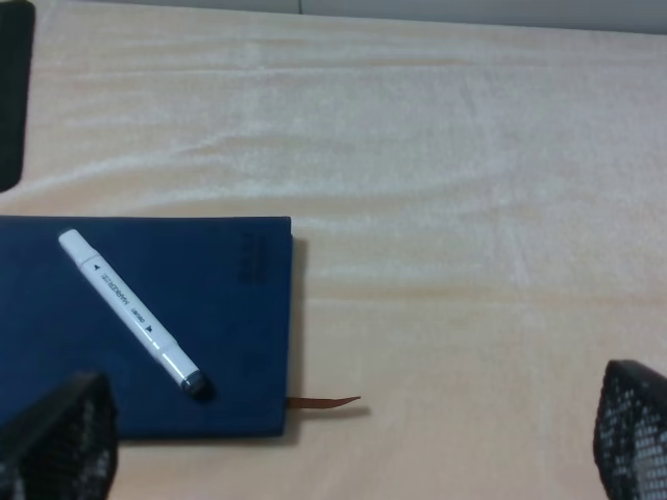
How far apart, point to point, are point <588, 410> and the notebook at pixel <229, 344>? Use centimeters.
22

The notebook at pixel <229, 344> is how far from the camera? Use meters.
0.39

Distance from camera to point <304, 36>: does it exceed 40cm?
yes

